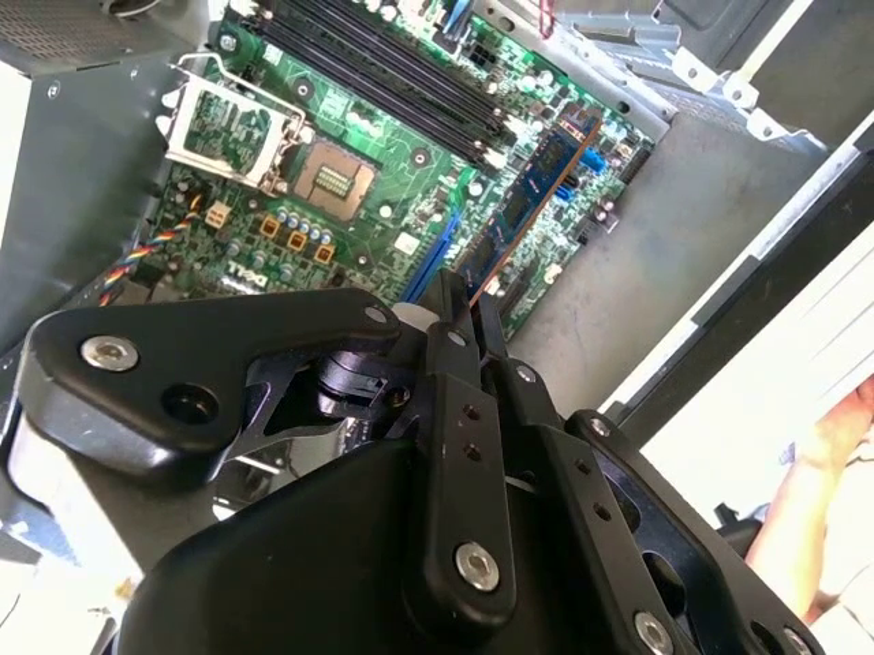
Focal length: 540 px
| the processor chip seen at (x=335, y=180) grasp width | 39 mm. |
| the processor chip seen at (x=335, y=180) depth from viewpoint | 324 mm. |
